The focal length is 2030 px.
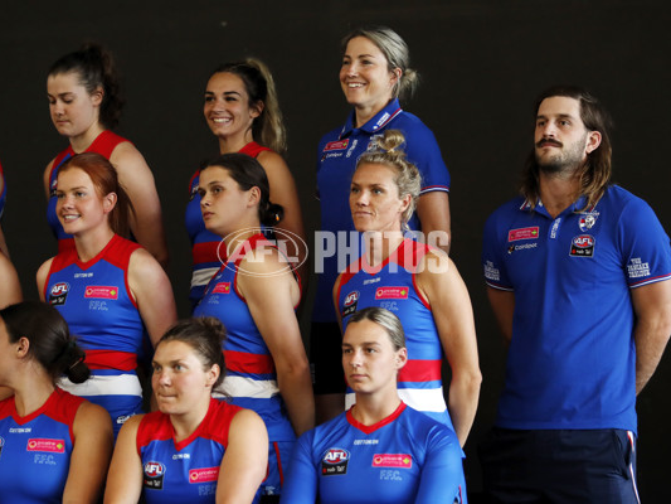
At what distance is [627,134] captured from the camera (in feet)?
32.9

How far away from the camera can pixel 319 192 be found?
6805mm

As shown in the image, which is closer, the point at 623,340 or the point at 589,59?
the point at 623,340

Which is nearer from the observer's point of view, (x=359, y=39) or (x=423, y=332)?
(x=423, y=332)

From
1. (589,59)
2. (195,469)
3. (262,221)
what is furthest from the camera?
(589,59)

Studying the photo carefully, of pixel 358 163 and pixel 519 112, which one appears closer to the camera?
pixel 358 163

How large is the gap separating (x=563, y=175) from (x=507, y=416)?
75 cm

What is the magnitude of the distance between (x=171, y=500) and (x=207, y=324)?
53 centimetres

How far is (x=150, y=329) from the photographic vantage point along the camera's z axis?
5910 mm

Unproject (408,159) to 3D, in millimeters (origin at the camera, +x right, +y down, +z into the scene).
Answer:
(231, -292, 6418)

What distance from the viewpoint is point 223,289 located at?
5.77 m

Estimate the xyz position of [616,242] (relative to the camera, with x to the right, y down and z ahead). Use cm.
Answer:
(82, -3, 590)

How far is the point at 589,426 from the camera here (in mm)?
5793

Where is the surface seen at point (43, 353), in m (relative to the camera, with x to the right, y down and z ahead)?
(-0.82, 0.28, 5.69)

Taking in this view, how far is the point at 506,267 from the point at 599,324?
47 centimetres

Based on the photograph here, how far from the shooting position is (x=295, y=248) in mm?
6547

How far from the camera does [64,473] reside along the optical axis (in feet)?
18.0

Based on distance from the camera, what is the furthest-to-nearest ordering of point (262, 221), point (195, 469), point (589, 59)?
point (589, 59) > point (262, 221) > point (195, 469)

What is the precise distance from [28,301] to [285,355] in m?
0.77

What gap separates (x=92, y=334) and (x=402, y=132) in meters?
1.20

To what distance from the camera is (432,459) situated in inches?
194

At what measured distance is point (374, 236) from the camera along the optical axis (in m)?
5.63

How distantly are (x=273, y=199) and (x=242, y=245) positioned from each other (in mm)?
860
